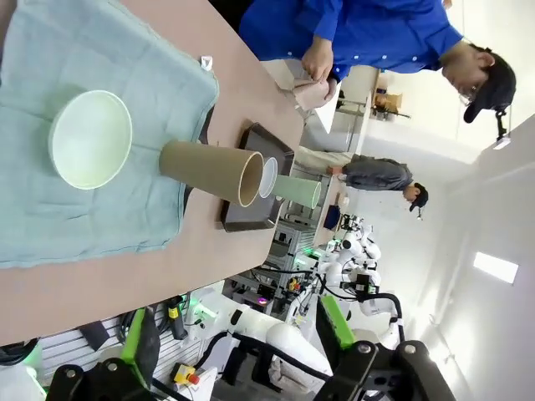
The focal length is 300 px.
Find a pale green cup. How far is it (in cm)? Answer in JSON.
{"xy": [302, 191], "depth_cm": 91.4}
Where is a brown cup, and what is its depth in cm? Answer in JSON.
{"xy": [227, 173], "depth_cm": 43.2}
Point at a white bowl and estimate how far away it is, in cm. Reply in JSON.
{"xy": [272, 179], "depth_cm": 87.0}
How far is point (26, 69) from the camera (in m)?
0.231
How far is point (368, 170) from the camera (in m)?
2.332
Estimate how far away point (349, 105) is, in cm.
409.2
